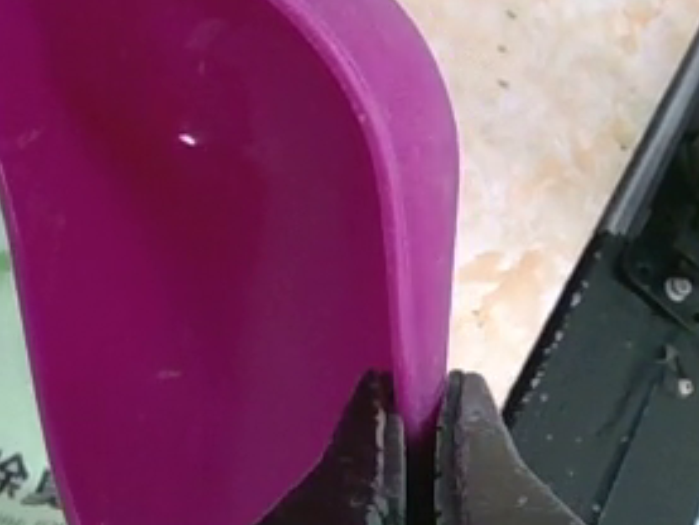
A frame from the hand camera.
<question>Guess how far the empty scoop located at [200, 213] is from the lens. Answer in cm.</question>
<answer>15.7 cm</answer>
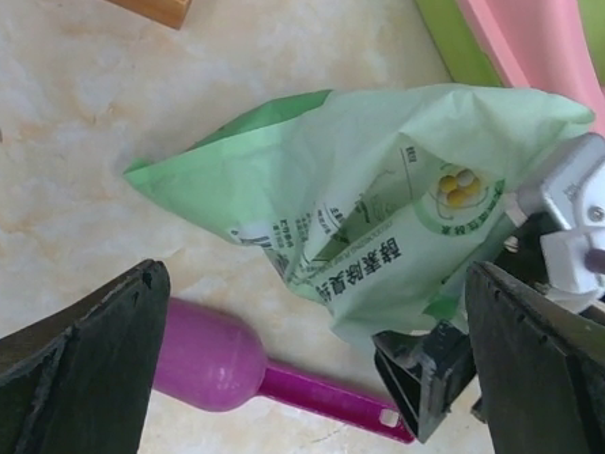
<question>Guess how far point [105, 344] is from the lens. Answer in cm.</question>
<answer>10.8 cm</answer>
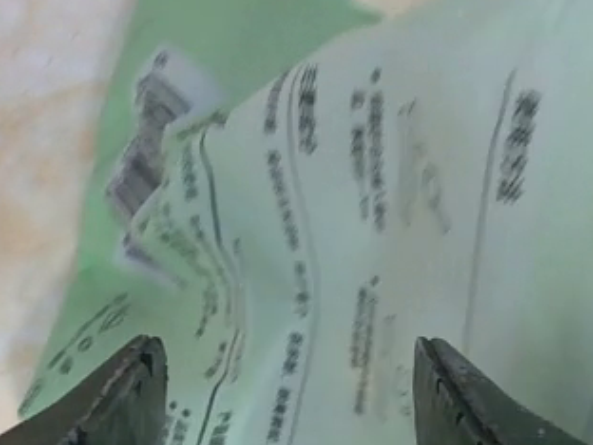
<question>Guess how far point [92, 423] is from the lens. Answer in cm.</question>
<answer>9.9 cm</answer>
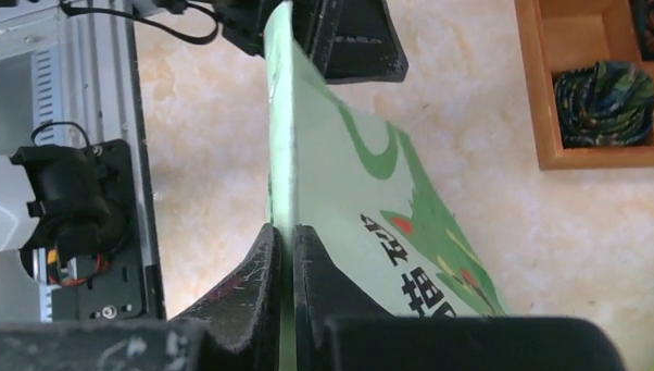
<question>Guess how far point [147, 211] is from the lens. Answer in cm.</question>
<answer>51.2 cm</answer>
